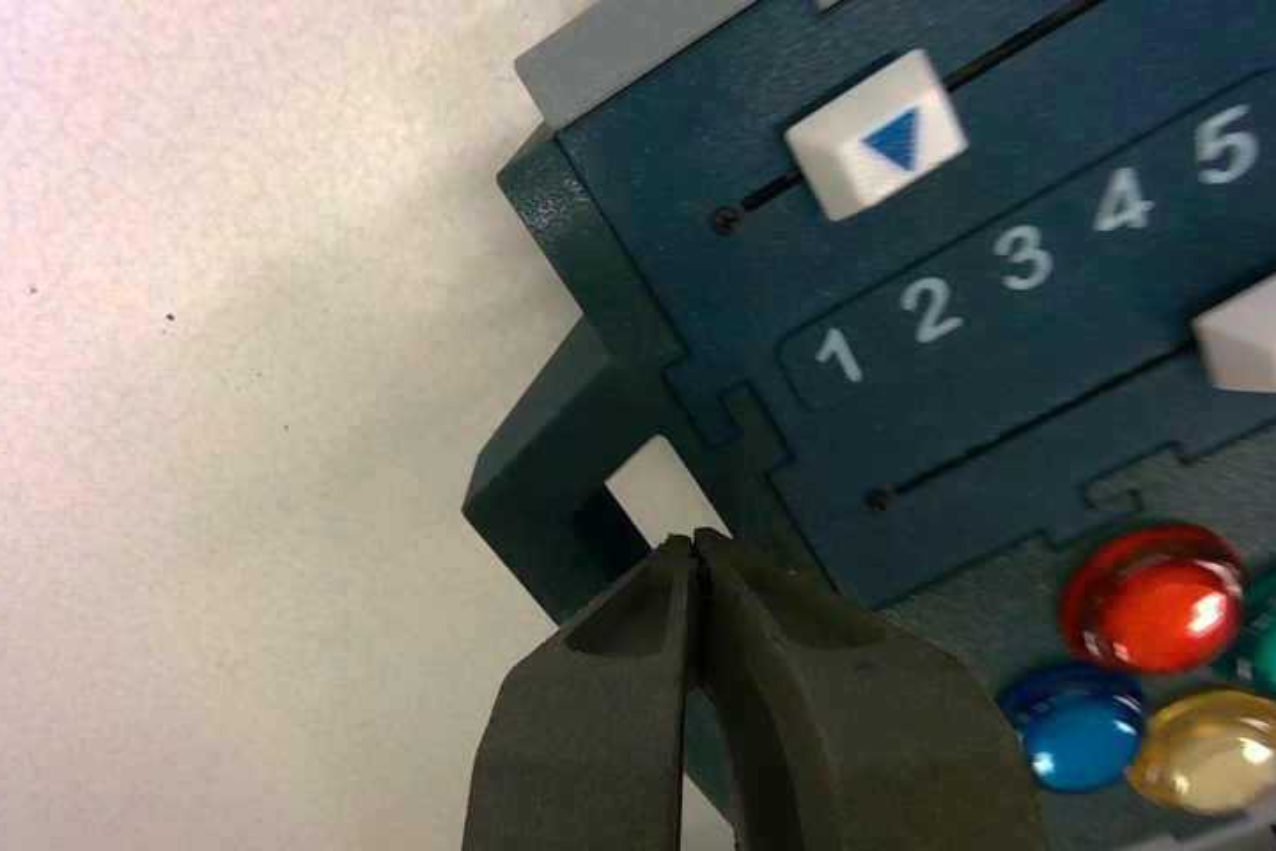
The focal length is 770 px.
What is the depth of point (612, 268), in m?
0.114
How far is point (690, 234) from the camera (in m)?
0.112
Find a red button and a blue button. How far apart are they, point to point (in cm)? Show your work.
Red button: at (1149, 616), depth: about 13.8 cm
Blue button: at (1074, 708), depth: about 15.0 cm
Difference in the image plane: about 2.2 cm
Depth difference = 15.0 - 13.8 = 1.2 cm
Straight-line distance = sqrt(difference in the image plane^2 + depth difference^2) = sqrt(2.2^2 + 1.2^2) = 2.5 cm
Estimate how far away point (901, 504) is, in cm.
13.3
